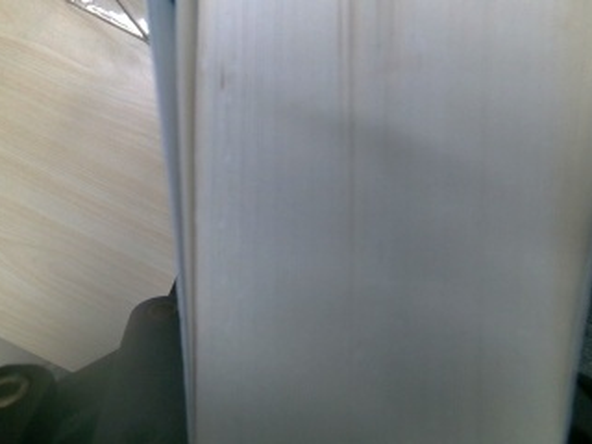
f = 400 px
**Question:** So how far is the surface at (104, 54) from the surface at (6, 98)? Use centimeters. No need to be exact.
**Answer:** 9 cm

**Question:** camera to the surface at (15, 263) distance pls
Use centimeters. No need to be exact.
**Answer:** 31 cm

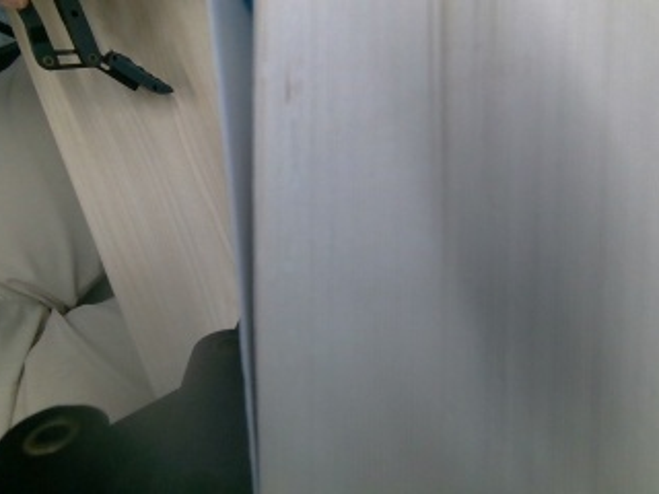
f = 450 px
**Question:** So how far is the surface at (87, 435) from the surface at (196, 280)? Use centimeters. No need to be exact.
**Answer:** 25 cm

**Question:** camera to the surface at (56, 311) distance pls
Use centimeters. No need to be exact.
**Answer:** 42 cm

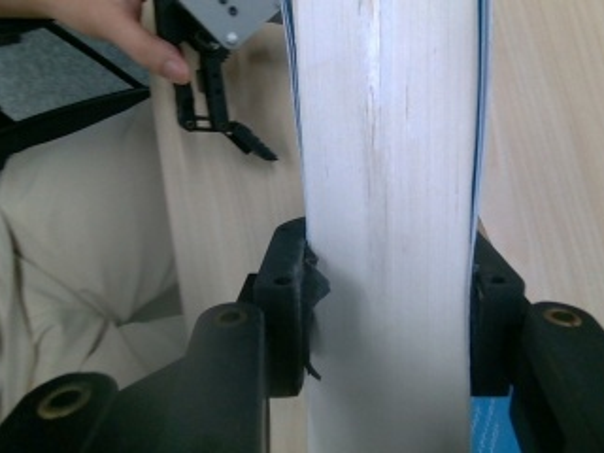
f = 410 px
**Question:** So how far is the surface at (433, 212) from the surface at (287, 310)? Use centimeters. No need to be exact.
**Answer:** 3 cm

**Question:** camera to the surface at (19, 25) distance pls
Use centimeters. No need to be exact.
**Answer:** 31 cm

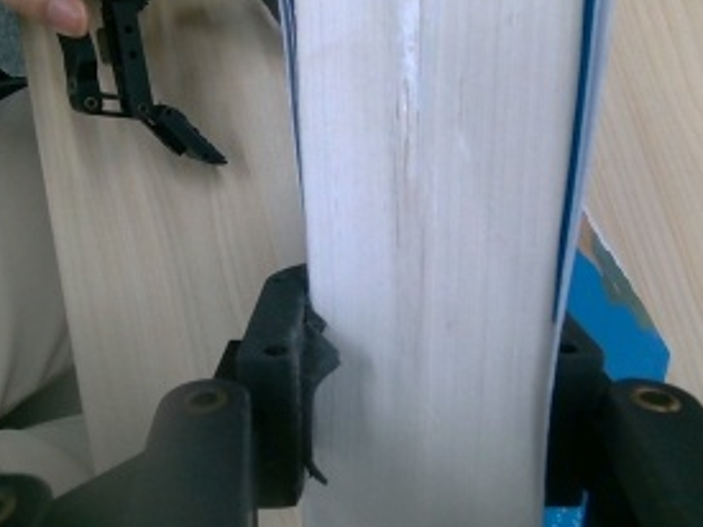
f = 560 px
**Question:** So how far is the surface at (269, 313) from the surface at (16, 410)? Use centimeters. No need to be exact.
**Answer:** 42 cm

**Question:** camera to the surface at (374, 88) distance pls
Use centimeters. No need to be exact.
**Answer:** 8 cm

